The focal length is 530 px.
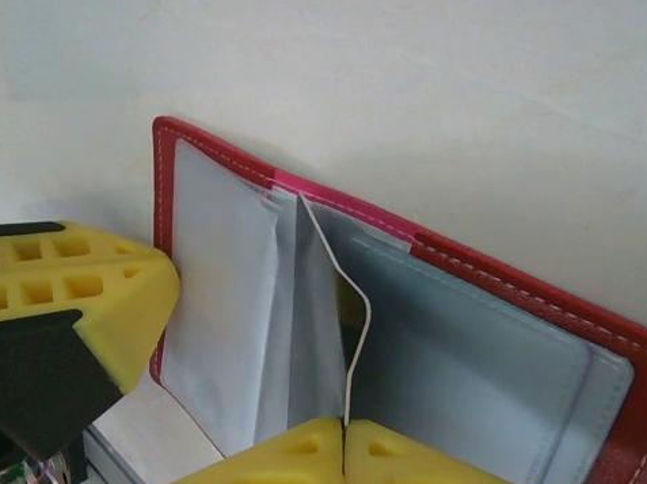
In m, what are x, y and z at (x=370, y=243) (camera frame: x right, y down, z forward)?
(0.011, 0.000, 0.122)

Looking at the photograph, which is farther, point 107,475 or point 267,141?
point 107,475

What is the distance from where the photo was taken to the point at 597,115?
0.085 m

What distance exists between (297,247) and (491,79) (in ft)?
0.204

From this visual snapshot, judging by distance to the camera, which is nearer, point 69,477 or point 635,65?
point 635,65

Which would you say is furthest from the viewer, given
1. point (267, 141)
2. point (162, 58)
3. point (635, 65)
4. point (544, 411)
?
point (162, 58)

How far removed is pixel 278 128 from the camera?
13.7 centimetres

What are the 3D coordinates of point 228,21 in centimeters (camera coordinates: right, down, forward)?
(-2.5, -5.8, 14.1)

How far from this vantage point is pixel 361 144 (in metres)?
0.120

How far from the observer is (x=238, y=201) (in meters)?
0.152

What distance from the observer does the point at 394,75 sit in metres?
0.110

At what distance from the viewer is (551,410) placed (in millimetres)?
101

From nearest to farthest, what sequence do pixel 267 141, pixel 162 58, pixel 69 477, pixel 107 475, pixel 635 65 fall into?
pixel 635 65 → pixel 267 141 → pixel 162 58 → pixel 107 475 → pixel 69 477

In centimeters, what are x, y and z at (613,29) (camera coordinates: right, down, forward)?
(4.5, -3.3, 8.1)

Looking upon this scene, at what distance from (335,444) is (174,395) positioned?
0.152 meters

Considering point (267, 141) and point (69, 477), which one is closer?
point (267, 141)

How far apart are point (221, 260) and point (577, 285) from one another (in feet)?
0.336

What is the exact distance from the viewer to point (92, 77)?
19.8cm

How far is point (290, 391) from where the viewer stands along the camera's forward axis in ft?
0.483

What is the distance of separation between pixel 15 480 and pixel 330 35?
0.395 meters

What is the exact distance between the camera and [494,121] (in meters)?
0.098

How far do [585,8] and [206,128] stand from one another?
10.7 centimetres

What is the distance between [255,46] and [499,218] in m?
0.076
